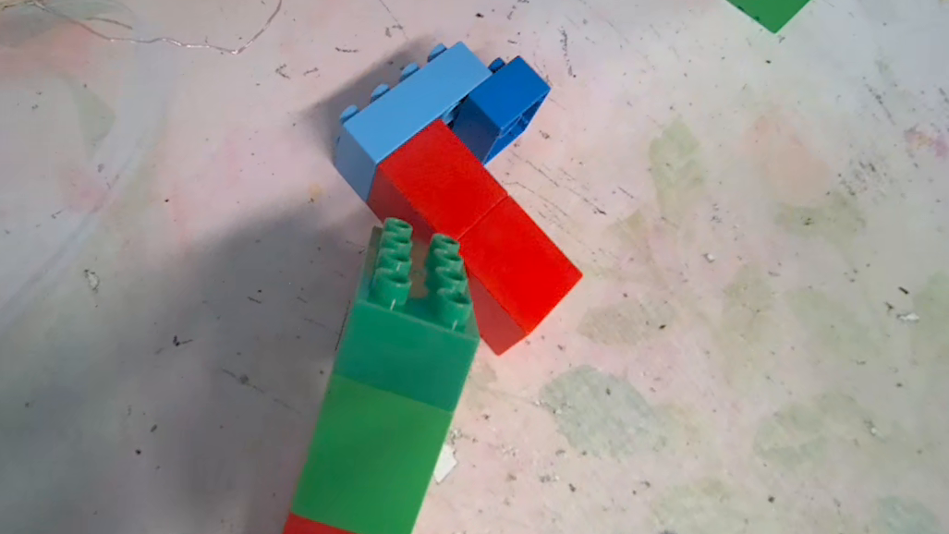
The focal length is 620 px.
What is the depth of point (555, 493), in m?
0.22
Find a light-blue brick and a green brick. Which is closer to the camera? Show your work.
Light-blue brick: pixel (402, 107), depth ≈ 23.3 cm
Green brick: pixel (378, 439), depth ≈ 14.3 cm
Depths: 14.3 < 23.3
Answer: green brick
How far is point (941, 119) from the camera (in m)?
0.34
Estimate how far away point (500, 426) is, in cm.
22.5
